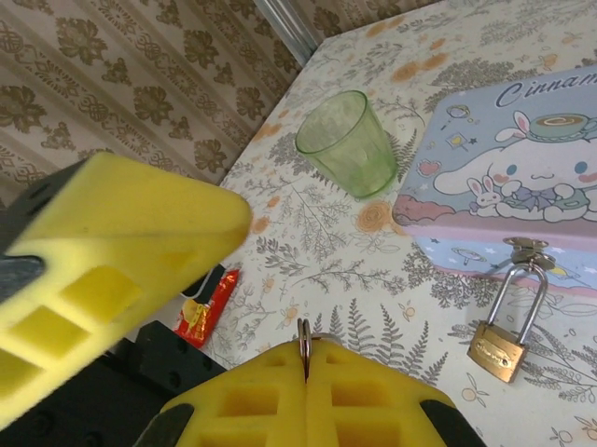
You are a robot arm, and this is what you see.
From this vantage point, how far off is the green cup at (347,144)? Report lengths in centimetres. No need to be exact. Estimated at 33 centimetres.
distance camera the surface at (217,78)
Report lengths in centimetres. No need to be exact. The depth is 70 centimetres.
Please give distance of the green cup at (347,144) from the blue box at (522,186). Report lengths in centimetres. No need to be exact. Roughly 15 centimetres.
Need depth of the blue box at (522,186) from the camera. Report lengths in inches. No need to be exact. Maybe 8 inches.
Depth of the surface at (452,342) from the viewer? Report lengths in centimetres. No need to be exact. 26 centimetres or so.
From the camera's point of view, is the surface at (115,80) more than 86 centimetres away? no
